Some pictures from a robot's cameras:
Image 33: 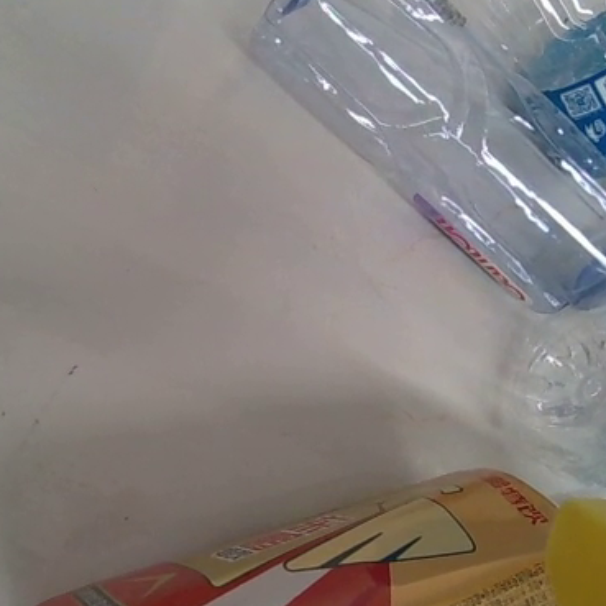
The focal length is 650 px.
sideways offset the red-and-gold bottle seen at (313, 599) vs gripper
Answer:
right: 2.0 cm
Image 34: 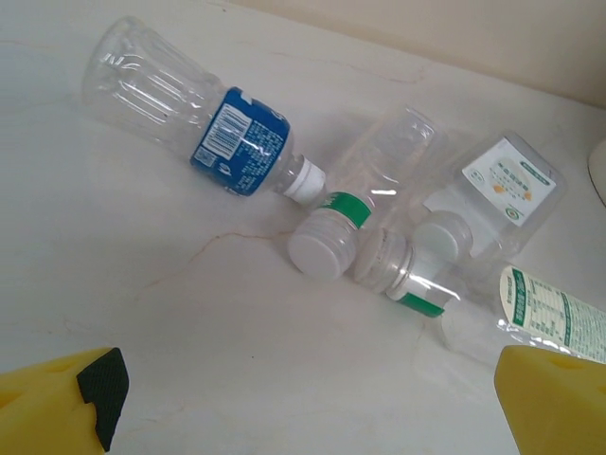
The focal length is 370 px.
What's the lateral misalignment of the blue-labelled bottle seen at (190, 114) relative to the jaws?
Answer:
left: 6.9 cm
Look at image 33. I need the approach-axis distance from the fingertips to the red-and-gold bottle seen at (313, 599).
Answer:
2.8 cm
